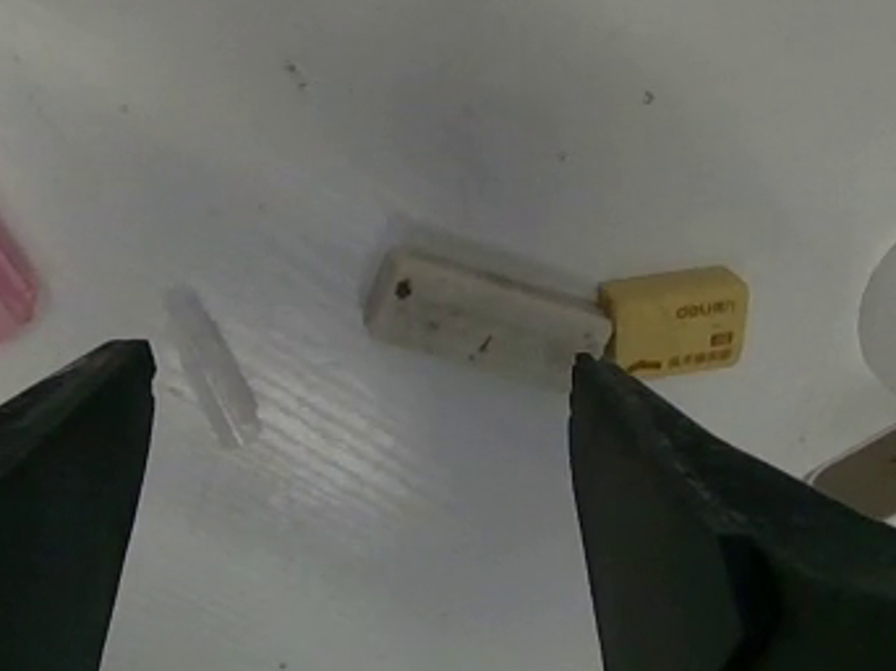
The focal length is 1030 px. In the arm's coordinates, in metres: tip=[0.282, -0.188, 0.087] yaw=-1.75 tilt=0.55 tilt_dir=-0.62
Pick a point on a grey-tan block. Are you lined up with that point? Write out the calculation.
Grey-tan block: at (476, 309)
Spot straight below the gripper: (279, 209)
Offset right in the image: about 0.041 m
Offset up in the image: about -0.022 m
Image right, in the arm's axes = (cos(yaw), sin(yaw)) = (cos(-1.75), sin(-1.75)) = (-0.178, -0.984)
Image up, in the arm's axes = (-sin(yaw), cos(yaw)) = (0.984, -0.178)
Move = offset right * image right + offset up * image up = 0.041 * (-0.178, -0.984) + (-0.022) * (0.984, -0.178) = (-0.029, -0.036) m
New position = tip + move = (0.282, -0.188) + (-0.029, -0.036) = (0.253, -0.224) m
Distance to move = sqrt((-0.029)^2 + (-0.036)^2) = 0.046 m
Lined up (within 0.02 m)? 0.046 >= 0.02, so no
